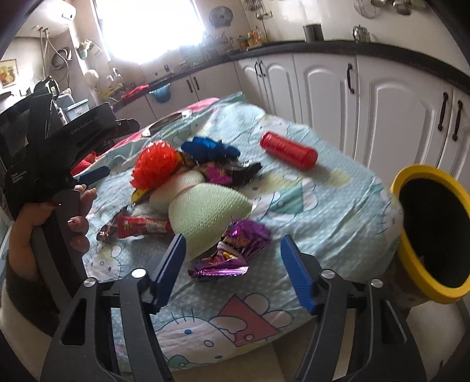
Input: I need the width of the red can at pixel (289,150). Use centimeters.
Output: 3.3
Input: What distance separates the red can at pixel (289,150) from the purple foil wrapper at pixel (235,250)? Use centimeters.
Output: 15.5
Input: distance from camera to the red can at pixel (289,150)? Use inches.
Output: 9.1
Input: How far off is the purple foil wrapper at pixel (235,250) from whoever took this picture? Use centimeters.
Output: 14.8
